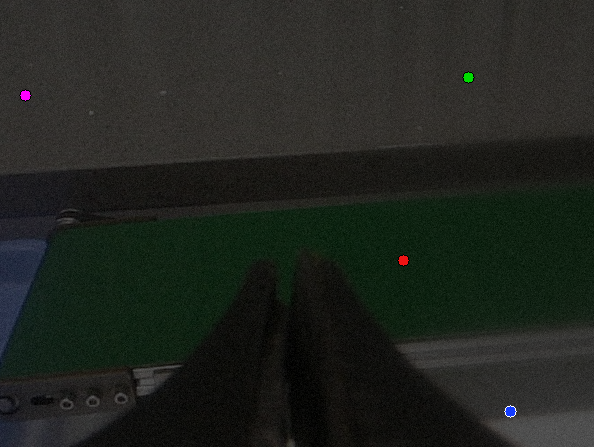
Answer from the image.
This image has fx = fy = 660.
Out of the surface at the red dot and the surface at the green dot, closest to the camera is the surface at the red dot.
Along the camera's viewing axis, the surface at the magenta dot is 66.2 cm out.
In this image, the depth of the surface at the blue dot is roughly 43.3 cm.
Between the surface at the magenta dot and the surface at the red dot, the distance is 43.5 cm.
